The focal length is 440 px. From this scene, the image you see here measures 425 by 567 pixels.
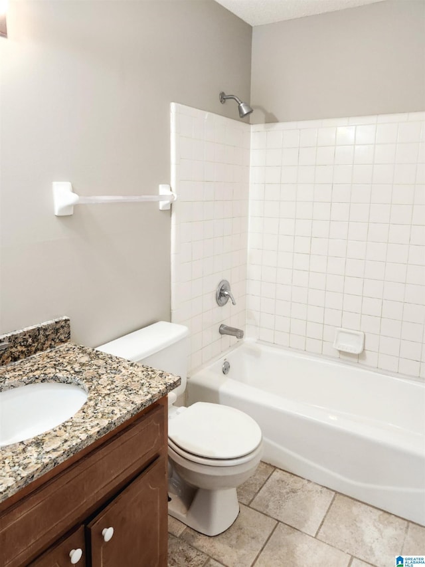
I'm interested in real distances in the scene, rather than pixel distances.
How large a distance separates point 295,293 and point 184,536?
151 centimetres

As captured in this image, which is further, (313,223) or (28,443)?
(313,223)

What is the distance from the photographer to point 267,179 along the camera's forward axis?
279cm

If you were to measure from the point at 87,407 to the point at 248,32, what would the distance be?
2.41 metres

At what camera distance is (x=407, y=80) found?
7.48 ft

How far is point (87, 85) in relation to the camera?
64.6 inches

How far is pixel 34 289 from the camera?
5.07 ft

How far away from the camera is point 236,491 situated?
2.00m

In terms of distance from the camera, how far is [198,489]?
1965 millimetres

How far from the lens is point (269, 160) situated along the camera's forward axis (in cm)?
276

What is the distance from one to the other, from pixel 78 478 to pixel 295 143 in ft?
7.26

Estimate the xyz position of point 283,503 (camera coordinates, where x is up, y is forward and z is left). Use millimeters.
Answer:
(-1027, 2057, -330)

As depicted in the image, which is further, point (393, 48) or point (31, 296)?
point (393, 48)

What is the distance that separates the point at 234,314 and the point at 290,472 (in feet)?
3.31

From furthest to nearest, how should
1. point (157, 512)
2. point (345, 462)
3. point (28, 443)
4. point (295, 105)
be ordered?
point (295, 105)
point (345, 462)
point (157, 512)
point (28, 443)

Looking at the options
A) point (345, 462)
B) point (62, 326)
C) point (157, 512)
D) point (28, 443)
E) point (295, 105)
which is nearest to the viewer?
point (28, 443)

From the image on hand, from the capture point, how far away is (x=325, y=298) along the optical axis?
2.69 metres

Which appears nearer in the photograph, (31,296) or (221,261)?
(31,296)

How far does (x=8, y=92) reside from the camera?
4.52 ft

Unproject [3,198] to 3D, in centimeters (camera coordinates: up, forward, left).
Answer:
(27, 140, 66)

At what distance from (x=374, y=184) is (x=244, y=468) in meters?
1.65

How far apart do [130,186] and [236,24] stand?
1.31 metres

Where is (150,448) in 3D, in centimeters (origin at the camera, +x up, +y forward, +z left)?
(-49, 130, 18)
